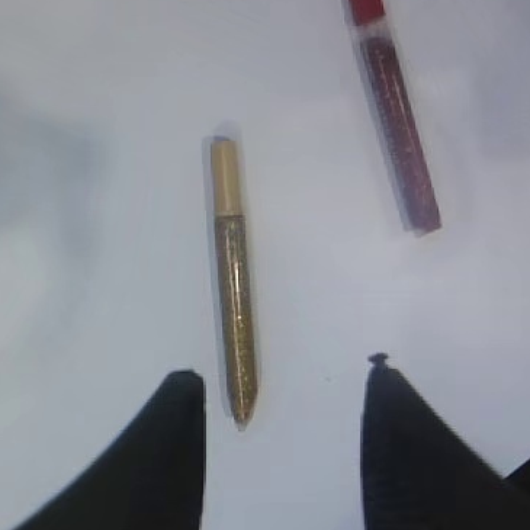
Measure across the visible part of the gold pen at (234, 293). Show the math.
Physical span: about 12.7 cm
Opposite edges: (222, 138), (245, 423)
Span in pixels = sqrt((245 - 222)^2 + (423 - 138)^2) = 286 px
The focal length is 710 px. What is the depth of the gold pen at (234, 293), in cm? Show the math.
Distance from the camera = focal length * physical span / span in pixels = 710 * 12.7 / 286 = 31.5 cm
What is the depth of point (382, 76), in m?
0.315
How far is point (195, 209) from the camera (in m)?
0.320
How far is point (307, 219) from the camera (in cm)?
32.7
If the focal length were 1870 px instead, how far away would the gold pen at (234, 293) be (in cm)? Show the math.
Distance from the camera = focal length * physical span / span in pixels = 1870 * 12.7 / 286 = 83.0 cm
